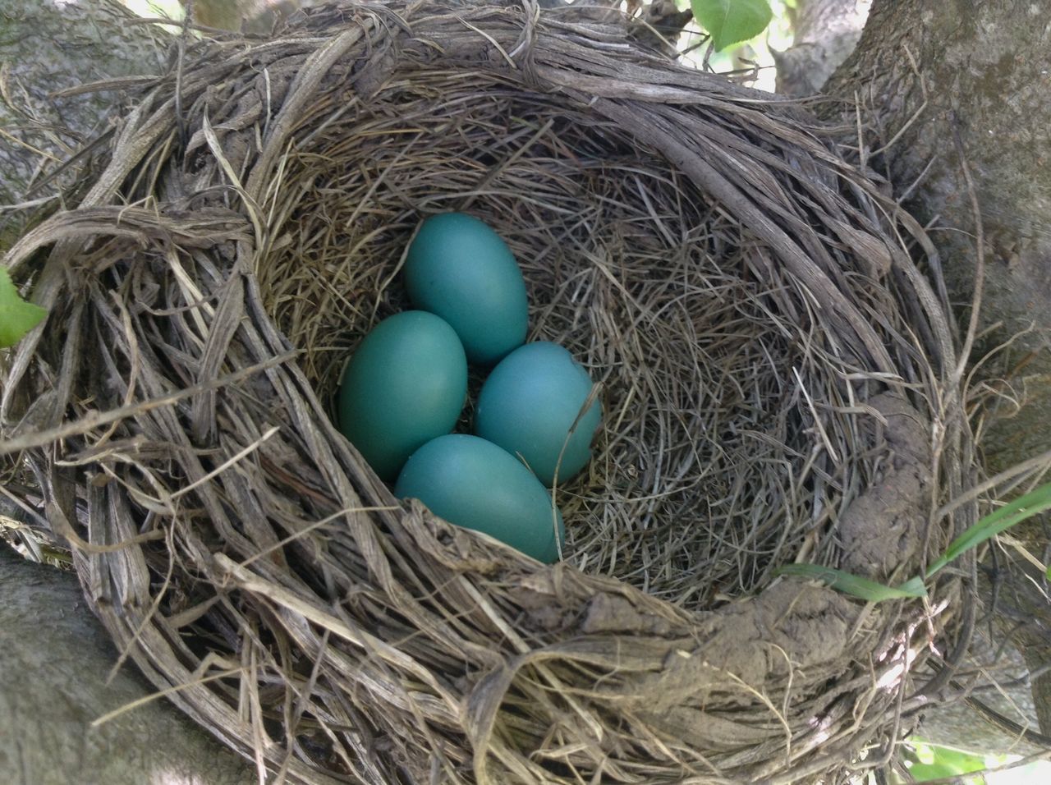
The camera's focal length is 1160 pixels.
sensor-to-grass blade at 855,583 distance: 6.5 in
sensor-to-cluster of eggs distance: 7.9 in
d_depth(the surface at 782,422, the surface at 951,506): 1.3 in
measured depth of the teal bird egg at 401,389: 7.8 in
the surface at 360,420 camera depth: 7.8 in
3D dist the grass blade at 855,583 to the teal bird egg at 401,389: 3.2 in
